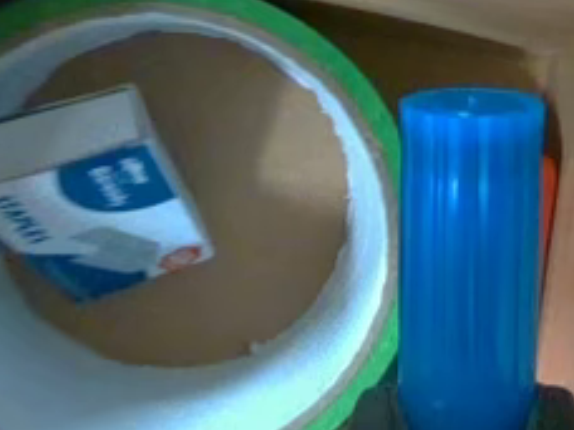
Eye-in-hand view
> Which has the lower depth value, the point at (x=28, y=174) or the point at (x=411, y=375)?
Of the two, the point at (x=28, y=174) and the point at (x=411, y=375), the one nearest the camera is the point at (x=411, y=375).
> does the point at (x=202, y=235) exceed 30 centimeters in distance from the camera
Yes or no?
no
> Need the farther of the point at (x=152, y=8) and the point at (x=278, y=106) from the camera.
Of the point at (x=152, y=8) and the point at (x=278, y=106), the more remote from the camera is the point at (x=278, y=106).
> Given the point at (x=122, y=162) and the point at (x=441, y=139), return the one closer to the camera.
When the point at (x=122, y=162) and the point at (x=441, y=139) are compared by distance to the camera, the closer is the point at (x=441, y=139).
